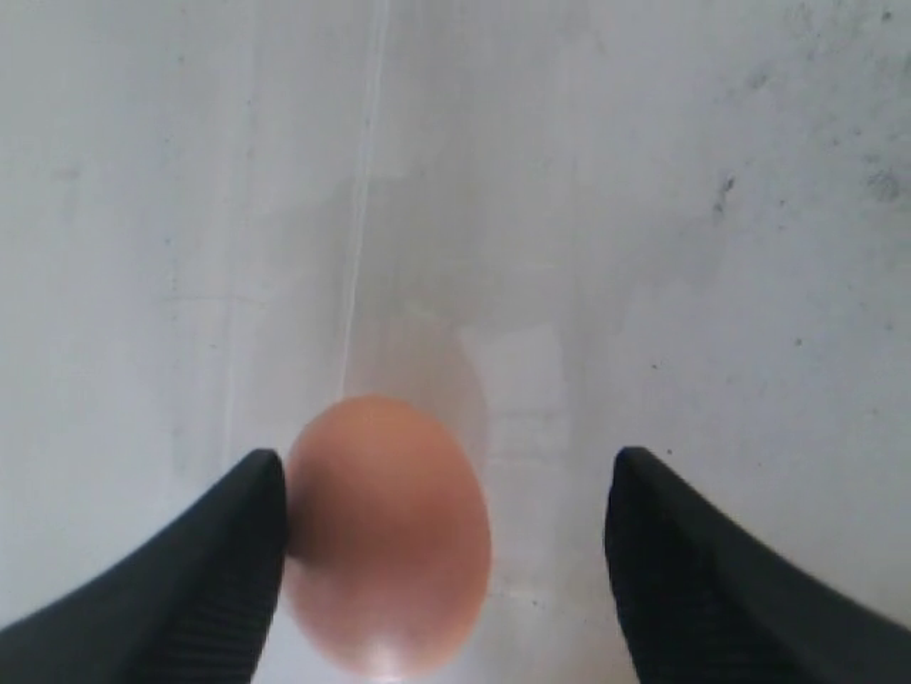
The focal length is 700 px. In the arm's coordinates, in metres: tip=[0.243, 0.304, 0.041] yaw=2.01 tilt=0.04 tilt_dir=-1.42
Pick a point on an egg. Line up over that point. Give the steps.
Egg: pixel (389, 533)
Going straight down, the gripper lands at: (452, 469)
Offset right in the picture ≈ -0.010 m
Offset up in the picture ≈ -0.007 m
Picture right, in the arm's axes = (cos(yaw), sin(yaw)) = (cos(2.01), sin(2.01)) = (-0.425, 0.905)
Picture up, in the arm's axes = (-sin(yaw), cos(yaw)) = (-0.905, -0.425)
Move = offset right × picture right + offset up × picture up = -0.010 × (-0.425, 0.905) + (-0.007) × (-0.905, -0.425) = (0.011, -0.006) m
New position = tip + move = (0.243, 0.304) + (0.011, -0.006) = (0.254, 0.298) m
Length of the move = √(0.011² + (-0.006)²) = 0.013 m
Lined up to begin with (within 0.02 m)? 0.013 < 0.02, so yes
